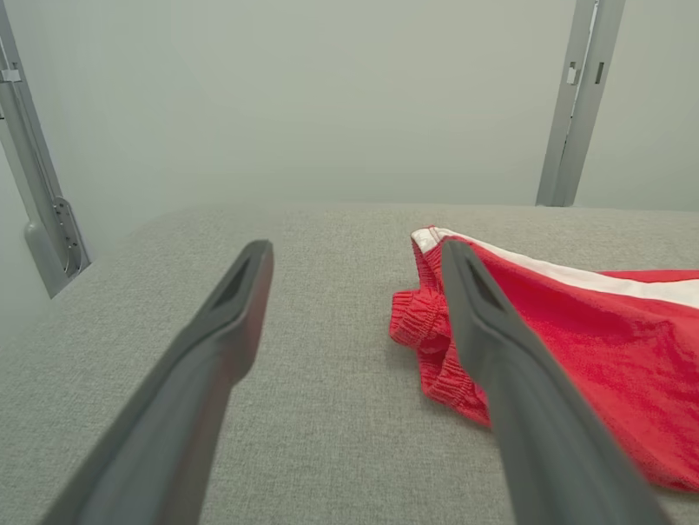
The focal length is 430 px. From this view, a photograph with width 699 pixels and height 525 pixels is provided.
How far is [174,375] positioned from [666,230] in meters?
0.53

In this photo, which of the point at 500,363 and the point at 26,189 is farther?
the point at 26,189

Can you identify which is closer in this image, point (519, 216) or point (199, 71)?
point (519, 216)

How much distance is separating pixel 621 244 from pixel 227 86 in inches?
25.66

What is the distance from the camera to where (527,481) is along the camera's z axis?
0.07 meters

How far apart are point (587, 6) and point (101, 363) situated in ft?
2.66

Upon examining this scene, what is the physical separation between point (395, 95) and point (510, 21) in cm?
21.4

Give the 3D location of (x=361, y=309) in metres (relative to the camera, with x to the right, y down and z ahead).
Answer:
(0.009, 0.036, 0.335)

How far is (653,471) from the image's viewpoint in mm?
212

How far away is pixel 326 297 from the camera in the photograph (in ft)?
1.14

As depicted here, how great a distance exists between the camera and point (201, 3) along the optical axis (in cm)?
66.2

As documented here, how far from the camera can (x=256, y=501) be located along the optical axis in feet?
0.73

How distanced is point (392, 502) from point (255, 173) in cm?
69.9

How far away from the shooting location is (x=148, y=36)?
69.1cm

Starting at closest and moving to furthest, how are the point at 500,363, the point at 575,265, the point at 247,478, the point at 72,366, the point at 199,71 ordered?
the point at 500,363
the point at 247,478
the point at 72,366
the point at 575,265
the point at 199,71

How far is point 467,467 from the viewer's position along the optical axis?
0.23 metres

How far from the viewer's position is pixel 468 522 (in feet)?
0.70

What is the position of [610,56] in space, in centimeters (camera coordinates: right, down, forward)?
(43.2, -34.1, 67.8)

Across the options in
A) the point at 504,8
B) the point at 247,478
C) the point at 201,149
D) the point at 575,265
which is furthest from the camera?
the point at 201,149

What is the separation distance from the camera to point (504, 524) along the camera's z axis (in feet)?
0.70

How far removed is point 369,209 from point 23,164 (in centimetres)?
65.6

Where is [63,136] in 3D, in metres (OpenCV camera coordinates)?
(-0.565, -0.249, 0.793)

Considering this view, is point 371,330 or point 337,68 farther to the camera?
point 337,68
